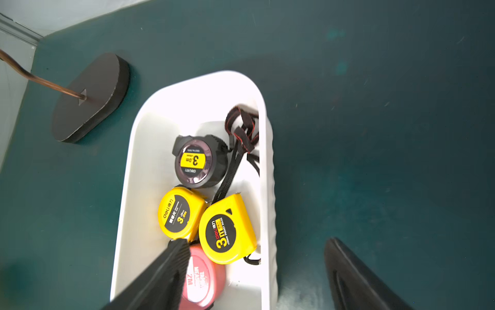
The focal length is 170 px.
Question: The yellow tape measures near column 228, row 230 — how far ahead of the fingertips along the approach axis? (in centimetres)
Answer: ~6.4 centimetres.

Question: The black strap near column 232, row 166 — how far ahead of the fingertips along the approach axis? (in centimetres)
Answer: ~12.0 centimetres.

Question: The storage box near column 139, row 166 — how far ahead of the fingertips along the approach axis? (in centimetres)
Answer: ~11.6 centimetres.

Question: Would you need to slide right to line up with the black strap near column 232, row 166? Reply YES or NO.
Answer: NO.

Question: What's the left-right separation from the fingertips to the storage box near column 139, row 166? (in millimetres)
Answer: 137 millimetres left.

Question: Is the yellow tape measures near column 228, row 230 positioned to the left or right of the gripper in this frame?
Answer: Left.

